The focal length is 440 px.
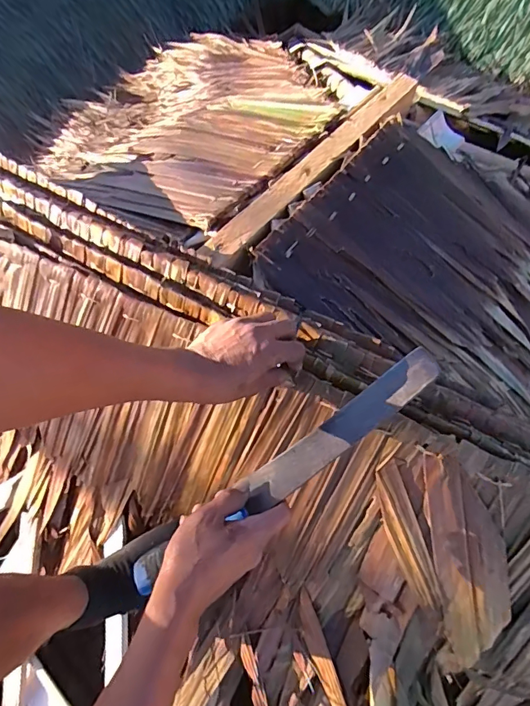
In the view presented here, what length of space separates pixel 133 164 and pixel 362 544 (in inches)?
29.63

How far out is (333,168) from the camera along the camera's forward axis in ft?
2.172

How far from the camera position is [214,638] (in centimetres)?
56.6

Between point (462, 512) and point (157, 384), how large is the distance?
1.229ft

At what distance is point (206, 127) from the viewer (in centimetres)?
82.3

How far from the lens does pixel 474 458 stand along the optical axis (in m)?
0.476

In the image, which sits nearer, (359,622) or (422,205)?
(359,622)

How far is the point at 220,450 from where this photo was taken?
1.737ft

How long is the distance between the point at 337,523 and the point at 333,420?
0.150m

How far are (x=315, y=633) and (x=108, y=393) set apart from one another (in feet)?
1.426

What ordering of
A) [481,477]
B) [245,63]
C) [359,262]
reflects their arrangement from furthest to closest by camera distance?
[245,63] > [359,262] > [481,477]

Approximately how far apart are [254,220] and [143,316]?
0.704ft

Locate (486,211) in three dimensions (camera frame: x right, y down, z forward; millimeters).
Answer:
(380, -243, 745)

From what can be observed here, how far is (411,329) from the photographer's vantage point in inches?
25.04

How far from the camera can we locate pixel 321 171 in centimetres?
66.2

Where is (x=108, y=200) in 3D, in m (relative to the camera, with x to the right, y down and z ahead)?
(-0.276, -0.269, 0.768)

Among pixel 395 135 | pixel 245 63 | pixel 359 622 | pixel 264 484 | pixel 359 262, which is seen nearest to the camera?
pixel 264 484

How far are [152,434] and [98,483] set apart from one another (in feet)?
0.387

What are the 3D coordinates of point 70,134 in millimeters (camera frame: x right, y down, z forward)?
(-867, -974, 1940)

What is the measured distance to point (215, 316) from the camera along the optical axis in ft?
1.681

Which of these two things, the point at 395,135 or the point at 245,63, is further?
the point at 245,63

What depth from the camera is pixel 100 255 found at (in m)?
0.536

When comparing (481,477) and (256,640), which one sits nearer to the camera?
(481,477)
